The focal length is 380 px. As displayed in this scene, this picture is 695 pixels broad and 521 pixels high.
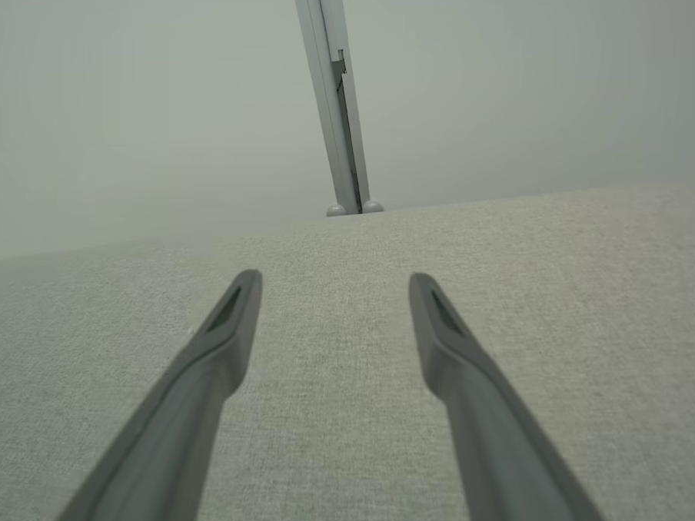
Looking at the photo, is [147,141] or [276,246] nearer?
[276,246]

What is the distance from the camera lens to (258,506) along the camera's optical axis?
16.8 centimetres

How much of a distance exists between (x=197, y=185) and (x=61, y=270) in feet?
1.18

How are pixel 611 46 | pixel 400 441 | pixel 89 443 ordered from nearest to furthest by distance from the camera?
pixel 400 441
pixel 89 443
pixel 611 46

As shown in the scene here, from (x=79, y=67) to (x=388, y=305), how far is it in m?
0.74

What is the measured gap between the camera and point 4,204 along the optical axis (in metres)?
0.84

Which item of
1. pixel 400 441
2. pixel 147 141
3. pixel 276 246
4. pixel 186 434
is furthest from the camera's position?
pixel 147 141

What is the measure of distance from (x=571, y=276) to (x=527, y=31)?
18.14 inches

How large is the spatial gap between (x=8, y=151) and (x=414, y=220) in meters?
0.90

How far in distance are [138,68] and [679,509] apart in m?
0.83

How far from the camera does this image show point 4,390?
10.20 inches

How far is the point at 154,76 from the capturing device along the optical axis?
646 mm

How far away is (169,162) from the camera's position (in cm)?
73.1

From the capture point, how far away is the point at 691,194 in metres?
0.34

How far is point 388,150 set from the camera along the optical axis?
66.7 centimetres

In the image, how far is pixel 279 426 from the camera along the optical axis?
19.9 cm

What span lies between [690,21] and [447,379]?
723 mm

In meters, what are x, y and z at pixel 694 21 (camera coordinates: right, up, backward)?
(0.486, 0.334, -0.505)

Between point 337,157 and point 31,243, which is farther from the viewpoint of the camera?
point 31,243

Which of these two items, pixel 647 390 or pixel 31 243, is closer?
pixel 647 390

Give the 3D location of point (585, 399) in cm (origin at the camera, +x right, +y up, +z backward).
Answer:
(11.8, -6.9, -18.5)

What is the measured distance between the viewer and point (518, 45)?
0.56 metres

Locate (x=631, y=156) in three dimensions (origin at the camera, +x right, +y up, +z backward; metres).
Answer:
(0.463, 0.170, -0.607)
